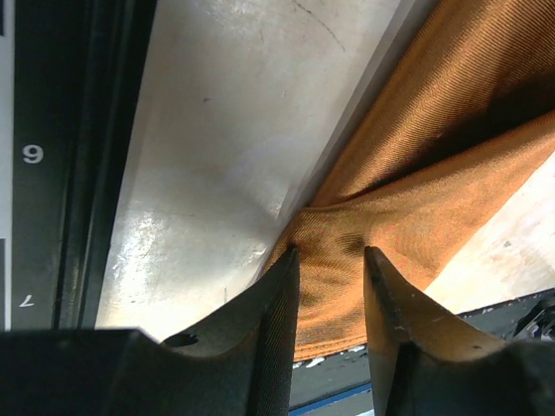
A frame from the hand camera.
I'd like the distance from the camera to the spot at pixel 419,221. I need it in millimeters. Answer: about 155 mm
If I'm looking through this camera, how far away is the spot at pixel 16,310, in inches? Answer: about 3.5 in
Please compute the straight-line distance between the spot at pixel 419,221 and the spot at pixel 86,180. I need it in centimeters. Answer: about 11.7 cm
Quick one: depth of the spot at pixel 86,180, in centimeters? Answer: about 7.5 cm
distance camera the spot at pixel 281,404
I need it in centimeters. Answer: about 9.6 cm
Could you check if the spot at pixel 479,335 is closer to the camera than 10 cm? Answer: yes
